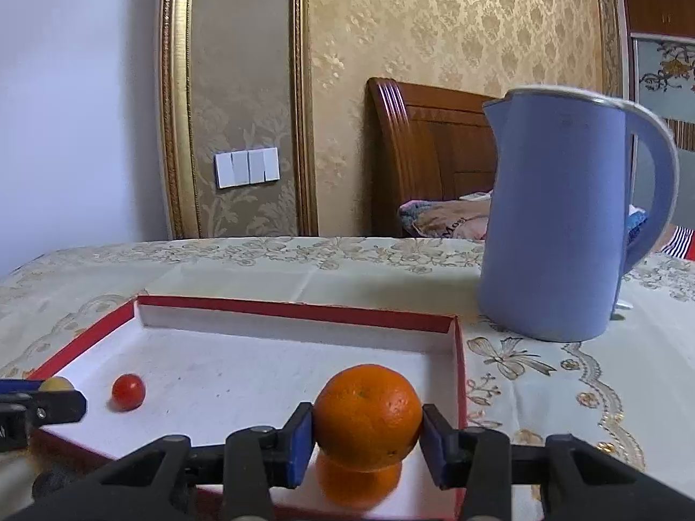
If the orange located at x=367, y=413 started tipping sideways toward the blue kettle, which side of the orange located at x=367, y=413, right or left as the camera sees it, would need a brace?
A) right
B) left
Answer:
A
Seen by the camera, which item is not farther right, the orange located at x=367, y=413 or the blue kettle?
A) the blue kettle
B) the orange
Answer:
B
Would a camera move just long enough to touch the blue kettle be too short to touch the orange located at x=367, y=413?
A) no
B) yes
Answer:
A
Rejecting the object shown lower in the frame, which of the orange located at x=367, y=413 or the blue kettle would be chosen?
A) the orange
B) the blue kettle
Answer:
B
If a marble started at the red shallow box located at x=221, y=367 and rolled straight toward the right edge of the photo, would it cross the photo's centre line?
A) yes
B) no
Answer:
A
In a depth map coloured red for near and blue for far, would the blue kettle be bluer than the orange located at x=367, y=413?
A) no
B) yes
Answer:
B
